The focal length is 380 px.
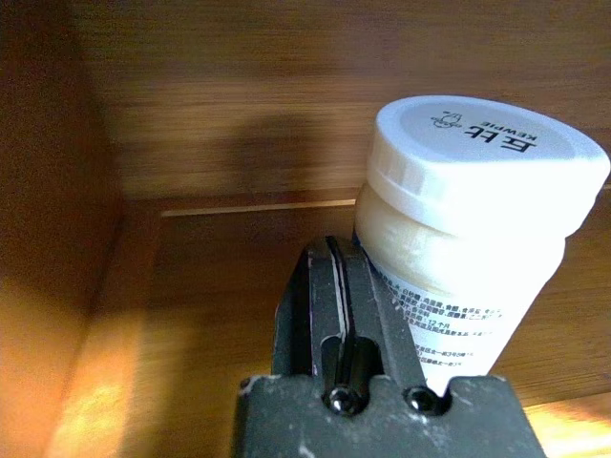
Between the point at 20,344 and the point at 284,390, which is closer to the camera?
the point at 284,390

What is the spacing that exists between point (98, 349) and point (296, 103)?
5.98 inches

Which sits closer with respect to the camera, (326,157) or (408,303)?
(408,303)

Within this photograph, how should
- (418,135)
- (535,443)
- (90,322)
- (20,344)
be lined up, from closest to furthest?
(535,443) < (418,135) < (20,344) < (90,322)

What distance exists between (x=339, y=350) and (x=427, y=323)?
1.06 inches

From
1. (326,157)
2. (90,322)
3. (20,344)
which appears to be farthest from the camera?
(326,157)

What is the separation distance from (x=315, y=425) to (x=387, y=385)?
1.3 centimetres

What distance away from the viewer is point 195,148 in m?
0.212

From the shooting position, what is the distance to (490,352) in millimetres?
93

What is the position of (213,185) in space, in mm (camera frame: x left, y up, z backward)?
(55, 27, -229)

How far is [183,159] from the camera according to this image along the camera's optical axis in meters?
0.216

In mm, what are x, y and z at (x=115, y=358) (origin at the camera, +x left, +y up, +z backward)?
(76, -51, -150)

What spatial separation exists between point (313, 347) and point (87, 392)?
11.5cm

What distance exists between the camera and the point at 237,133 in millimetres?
212

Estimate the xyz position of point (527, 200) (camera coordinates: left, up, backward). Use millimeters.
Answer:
(-43, 5, -72)

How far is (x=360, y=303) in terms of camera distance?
0.074 metres

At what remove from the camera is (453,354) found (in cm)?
9.0

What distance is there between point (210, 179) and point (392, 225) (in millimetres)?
163

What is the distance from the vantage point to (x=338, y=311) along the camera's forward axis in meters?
0.073

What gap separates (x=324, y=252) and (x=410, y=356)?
0.030 m

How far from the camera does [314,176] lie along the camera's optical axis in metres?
0.236

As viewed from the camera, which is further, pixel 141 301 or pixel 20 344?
pixel 141 301

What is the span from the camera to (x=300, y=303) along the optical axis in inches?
3.01
